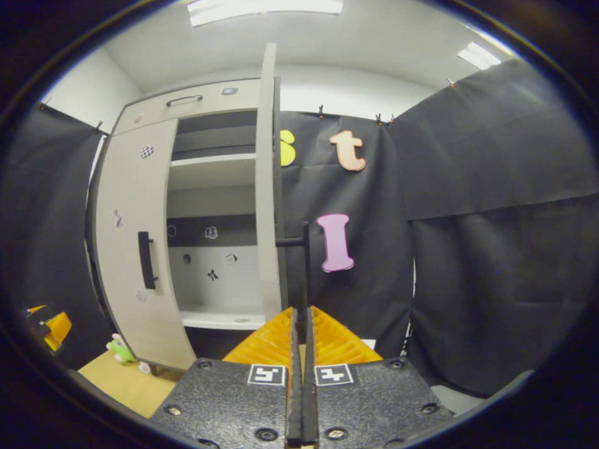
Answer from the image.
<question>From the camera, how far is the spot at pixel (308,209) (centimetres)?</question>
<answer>Roughly 97.2 cm from the viewpoint.</answer>
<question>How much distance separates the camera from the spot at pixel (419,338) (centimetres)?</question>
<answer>91.6 cm or so.</answer>
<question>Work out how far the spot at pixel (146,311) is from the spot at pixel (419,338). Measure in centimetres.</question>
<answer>About 139.9 cm.</answer>
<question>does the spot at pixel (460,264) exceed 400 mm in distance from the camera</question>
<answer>yes</answer>
